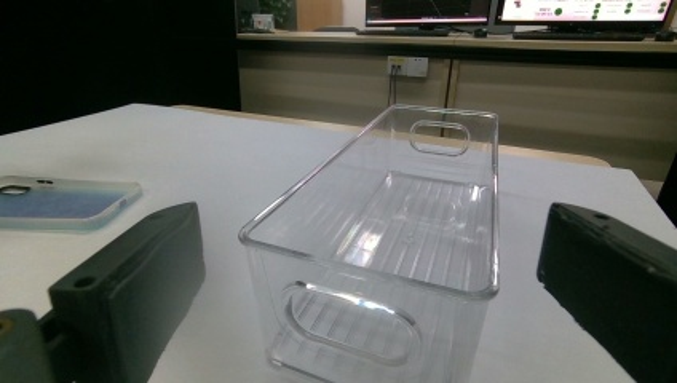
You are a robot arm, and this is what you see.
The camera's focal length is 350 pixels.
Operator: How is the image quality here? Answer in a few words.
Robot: Somewhat soft and grainy, indoor light
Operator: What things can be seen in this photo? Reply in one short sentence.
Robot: A clear plastic bin and a phone case are on a white table between dark gripper fingers, with monitors and a wall socket behind.
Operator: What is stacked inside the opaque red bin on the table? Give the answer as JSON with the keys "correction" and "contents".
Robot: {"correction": "The bin is clear and colourless, not opaque red", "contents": "nothing, it looks empty"}
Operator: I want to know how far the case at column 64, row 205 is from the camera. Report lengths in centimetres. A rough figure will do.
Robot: 31
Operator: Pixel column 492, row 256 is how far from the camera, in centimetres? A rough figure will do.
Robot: 13
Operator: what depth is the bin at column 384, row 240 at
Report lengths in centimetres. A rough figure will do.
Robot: 27
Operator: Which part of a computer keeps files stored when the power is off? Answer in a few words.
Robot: The storage drive, such as an SSD
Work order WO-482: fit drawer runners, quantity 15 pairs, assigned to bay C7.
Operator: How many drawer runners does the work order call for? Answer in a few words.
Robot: 15 pairs
